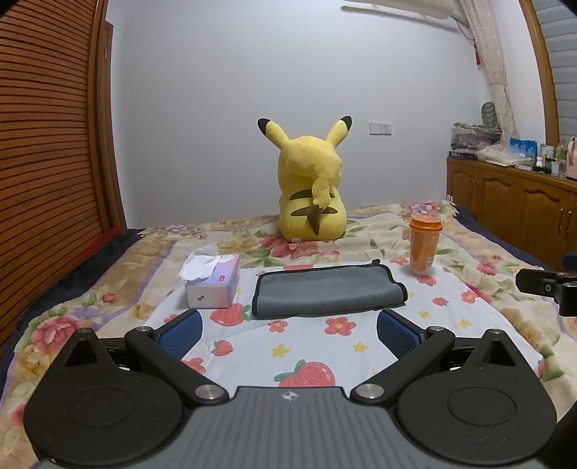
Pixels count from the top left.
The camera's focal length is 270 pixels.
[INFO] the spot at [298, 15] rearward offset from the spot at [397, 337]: 1.41 m
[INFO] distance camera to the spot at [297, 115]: 1.78 m
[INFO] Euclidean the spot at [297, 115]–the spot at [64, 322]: 1.79 m
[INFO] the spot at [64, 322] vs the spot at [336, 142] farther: the spot at [336, 142]
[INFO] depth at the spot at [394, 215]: 1.13 m
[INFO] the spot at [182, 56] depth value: 1.57 m
